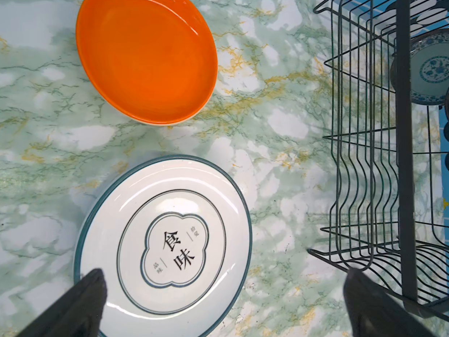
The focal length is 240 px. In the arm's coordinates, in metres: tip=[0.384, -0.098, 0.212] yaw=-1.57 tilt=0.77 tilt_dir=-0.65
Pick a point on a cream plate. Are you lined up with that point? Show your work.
Cream plate: at (166, 237)
Spot straight below the gripper: (132, 217)
Offset right in the image ≈ 0.034 m
Offset up in the image ≈ -0.021 m
Image right, in the arm's axes = (cos(yaw), sin(yaw)) = (cos(-1.57), sin(-1.57)) = (0.001, -1.000)
Image up, in the arm's axes = (-sin(yaw), cos(yaw)) = (1.000, 0.001)
Move = offset right × image right + offset up × image up = 0.034 × (0.001, -1.000) + (-0.021) × (1.000, 0.001) = (-0.021, -0.034) m
Goal = tip + move = (0.384, -0.098) + (-0.021, -0.034) = (0.363, -0.132) m
Distance to move = √((-0.021)² + (-0.034)²) = 0.040 m
Lined up (within 0.02 m)? 0.040 ≥ 0.02, so no
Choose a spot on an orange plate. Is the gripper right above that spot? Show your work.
Orange plate: at (146, 48)
Spot straight below the gripper: (132, 217)
Offset right in the image ≈ 0.012 m
Offset up in the image ≈ 0.176 m
Image right, in the arm's axes = (cos(yaw), sin(yaw)) = (cos(-1.57), sin(-1.57)) = (0.001, -1.000)
Image up, in the arm's axes = (-sin(yaw), cos(yaw)) = (1.000, 0.001)
Move = offset right × image right + offset up × image up = 0.012 × (0.001, -1.000) + 0.176 × (1.000, 0.001) = (0.176, -0.012) m
Goal = tip + move = (0.384, -0.098) + (0.176, -0.012) = (0.560, -0.110) m
Distance to move = √(0.176² + (-0.012)²) = 0.176 m
Lined up (within 0.02 m)? 0.176 ≥ 0.02, so no
